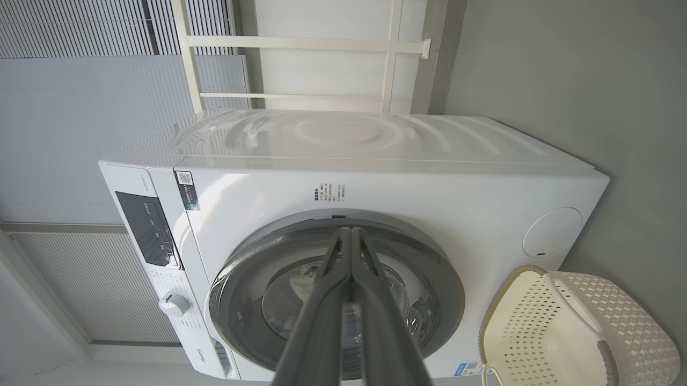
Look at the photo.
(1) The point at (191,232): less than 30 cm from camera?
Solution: No.
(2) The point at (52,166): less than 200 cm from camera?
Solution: Yes.
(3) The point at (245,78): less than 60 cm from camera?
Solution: No.
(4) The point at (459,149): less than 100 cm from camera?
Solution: Yes.
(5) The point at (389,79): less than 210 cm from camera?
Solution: Yes.
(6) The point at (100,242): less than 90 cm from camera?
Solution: No.
